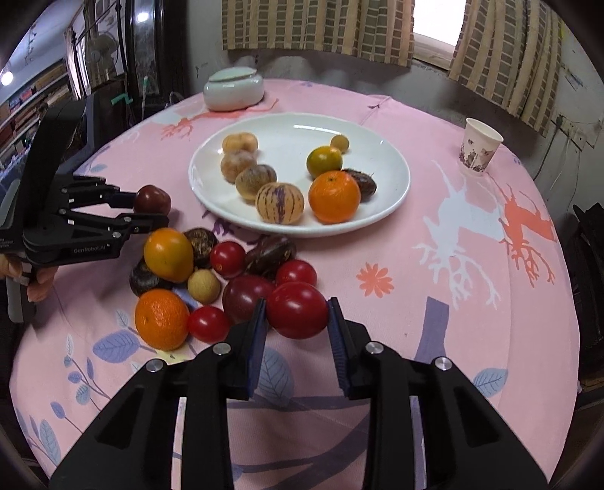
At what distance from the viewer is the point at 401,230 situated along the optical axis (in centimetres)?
22.3

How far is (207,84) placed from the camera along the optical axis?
15.30 inches

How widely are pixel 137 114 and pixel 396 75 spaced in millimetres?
1718

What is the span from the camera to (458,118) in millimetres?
705

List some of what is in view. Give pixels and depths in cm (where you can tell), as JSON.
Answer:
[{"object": "big dark tomato", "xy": [247, 297], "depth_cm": 14.0}, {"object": "red tomato", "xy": [298, 310], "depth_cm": 11.1}, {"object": "white plate", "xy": [393, 196]}]

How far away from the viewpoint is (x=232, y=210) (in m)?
0.221

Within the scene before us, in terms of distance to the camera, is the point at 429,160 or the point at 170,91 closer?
the point at 429,160

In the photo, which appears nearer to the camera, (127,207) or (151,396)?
(151,396)

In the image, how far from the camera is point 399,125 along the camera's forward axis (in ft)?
1.235

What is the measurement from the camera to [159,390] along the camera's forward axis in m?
0.051

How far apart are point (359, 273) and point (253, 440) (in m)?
0.156

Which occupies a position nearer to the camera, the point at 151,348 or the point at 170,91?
the point at 151,348

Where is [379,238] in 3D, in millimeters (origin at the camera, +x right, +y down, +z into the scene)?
(78, -7, 215)

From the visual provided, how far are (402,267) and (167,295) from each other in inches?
7.65

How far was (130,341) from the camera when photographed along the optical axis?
5.70 inches

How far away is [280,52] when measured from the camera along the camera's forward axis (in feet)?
2.769

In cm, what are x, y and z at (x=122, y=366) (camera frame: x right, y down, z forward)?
(-14.4, 9.8, 12.9)

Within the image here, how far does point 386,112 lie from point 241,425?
1.795ft
